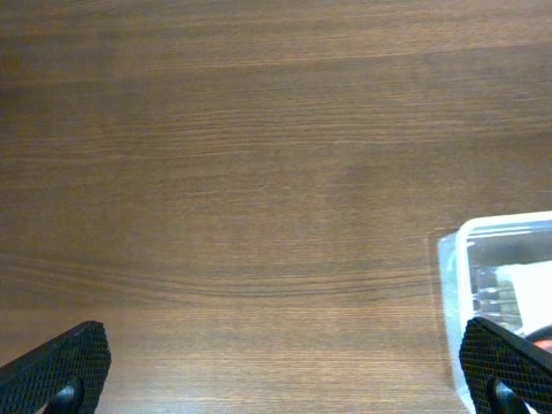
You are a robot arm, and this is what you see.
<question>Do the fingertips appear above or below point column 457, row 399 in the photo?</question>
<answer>Above</answer>
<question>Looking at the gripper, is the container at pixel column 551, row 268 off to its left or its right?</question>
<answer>Right</answer>
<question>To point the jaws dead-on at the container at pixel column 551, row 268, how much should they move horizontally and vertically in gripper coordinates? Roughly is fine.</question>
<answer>Right 25cm, down 13cm</answer>
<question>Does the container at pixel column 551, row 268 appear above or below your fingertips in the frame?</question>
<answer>Above</answer>
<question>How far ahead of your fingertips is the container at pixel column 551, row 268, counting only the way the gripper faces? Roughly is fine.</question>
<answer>22cm</answer>
